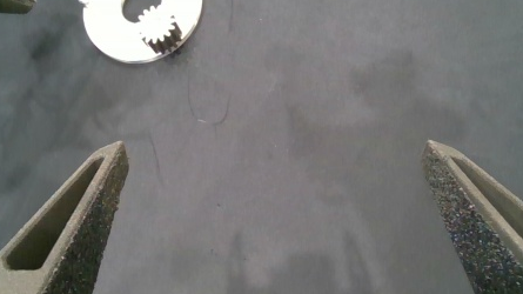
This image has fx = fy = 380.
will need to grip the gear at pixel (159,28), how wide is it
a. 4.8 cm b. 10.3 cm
a.
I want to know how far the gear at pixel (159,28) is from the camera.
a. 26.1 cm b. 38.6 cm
b.
